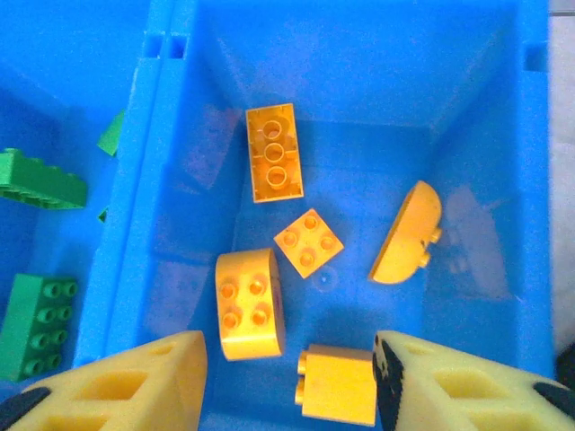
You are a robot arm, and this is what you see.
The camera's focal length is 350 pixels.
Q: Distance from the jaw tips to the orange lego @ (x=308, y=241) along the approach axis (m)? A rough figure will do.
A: 0.12m ahead.
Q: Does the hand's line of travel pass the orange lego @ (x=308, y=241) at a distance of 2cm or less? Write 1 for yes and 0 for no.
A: 0
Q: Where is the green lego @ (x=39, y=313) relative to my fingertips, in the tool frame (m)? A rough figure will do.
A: Using the gripper's own axes, the move from the fingertips to the green lego @ (x=39, y=313) is 0.16m to the left, 0.08m down and 0.10m forward.
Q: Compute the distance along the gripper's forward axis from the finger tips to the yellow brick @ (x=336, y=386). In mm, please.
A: About 60mm along the axis.
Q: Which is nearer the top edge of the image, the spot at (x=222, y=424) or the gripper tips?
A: The gripper tips are nearer the top of the image than the spot at (x=222, y=424).
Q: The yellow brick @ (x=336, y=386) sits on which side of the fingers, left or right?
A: Pretty sure it's right.
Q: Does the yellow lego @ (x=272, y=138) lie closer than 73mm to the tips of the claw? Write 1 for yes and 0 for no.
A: 0
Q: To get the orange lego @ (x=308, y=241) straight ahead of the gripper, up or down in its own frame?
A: In the gripper frame, pointing straight at the orange lego @ (x=308, y=241) requires the gripper to move down.
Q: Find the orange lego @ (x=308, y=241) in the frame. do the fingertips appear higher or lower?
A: The fingertips are lower in the frame.
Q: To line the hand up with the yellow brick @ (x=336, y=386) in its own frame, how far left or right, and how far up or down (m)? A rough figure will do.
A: Move the gripper 0.03m to the right and 0.09m down.
